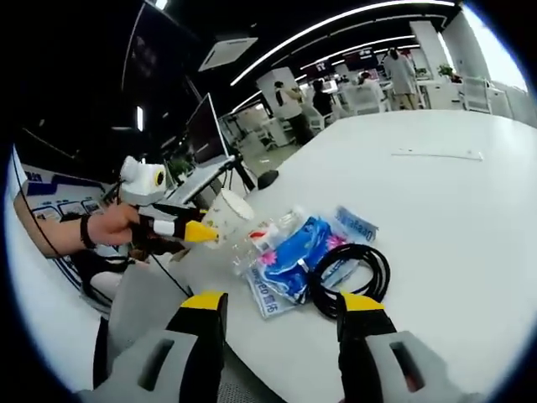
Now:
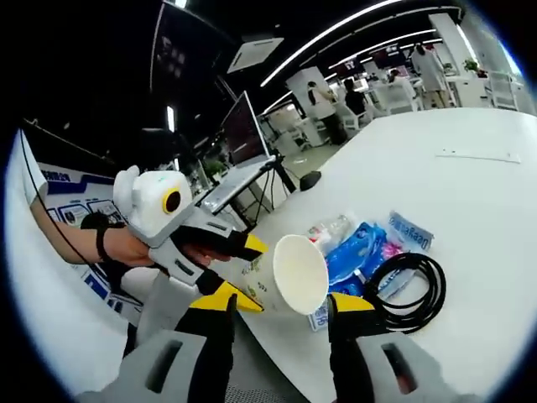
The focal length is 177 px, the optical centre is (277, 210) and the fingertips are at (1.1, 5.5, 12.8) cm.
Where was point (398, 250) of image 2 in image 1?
[342, 242]
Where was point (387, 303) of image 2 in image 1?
[331, 291]
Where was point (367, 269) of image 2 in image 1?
[310, 259]
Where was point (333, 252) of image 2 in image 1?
[282, 245]
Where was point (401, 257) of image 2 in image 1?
[345, 248]
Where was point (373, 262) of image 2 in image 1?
[318, 253]
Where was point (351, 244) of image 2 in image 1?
[299, 237]
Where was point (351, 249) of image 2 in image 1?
[299, 242]
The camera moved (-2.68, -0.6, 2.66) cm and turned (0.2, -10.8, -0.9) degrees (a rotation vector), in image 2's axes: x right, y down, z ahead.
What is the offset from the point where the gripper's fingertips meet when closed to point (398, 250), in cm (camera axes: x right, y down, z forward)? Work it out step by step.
Same point in image 1: (342, 242)
Lens distortion: too large to triangulate
Depth by eye ≈ 20.7 cm
Right of the camera ≈ 17.2 cm
Down from the camera ≈ 5.8 cm
From the fingertips = (right, down, depth) - fingertips = (17.2, 5.8, 20.7) - (1.1, 5.5, 12.8) = (16.1, 0.3, 7.9) cm
Between the fingers? no
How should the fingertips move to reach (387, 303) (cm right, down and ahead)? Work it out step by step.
Same point in image 1: (331, 291)
Lens distortion: too large to triangulate
Depth by eye ≈ 15.7 cm
Right of the camera ≈ 12.8 cm
Down from the camera ≈ 10.9 cm
From the fingertips = (right, down, depth) - fingertips = (12.8, 10.9, 15.7) - (1.1, 5.5, 12.8) = (11.7, 5.4, 2.9) cm
Between the fingers? no
